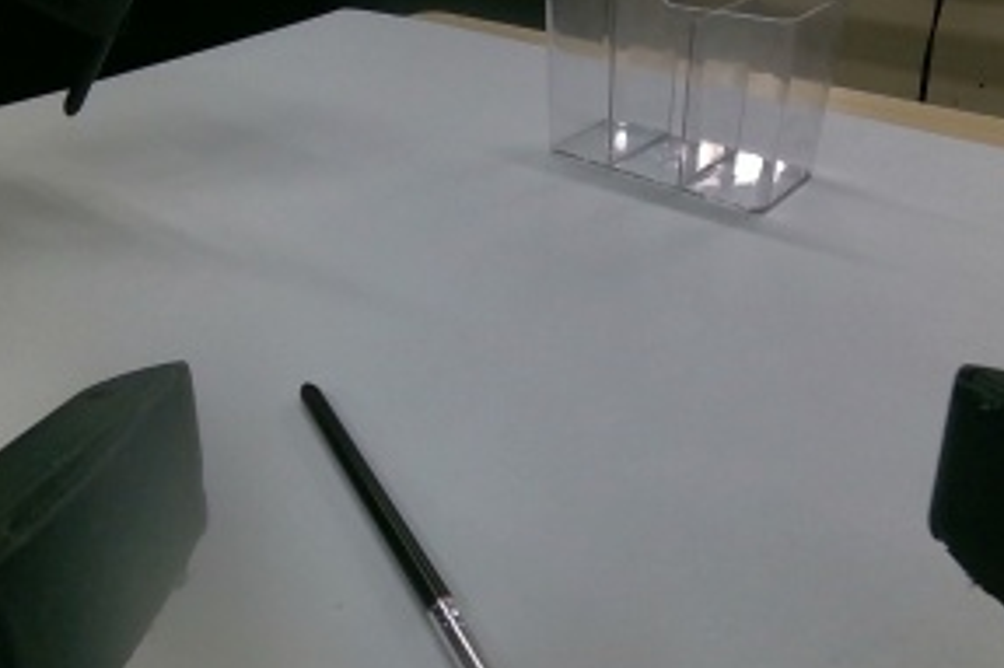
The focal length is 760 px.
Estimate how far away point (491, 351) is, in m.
0.276
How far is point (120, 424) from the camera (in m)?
0.073
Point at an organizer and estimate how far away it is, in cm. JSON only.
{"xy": [694, 22], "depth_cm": 31.9}
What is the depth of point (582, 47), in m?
0.365
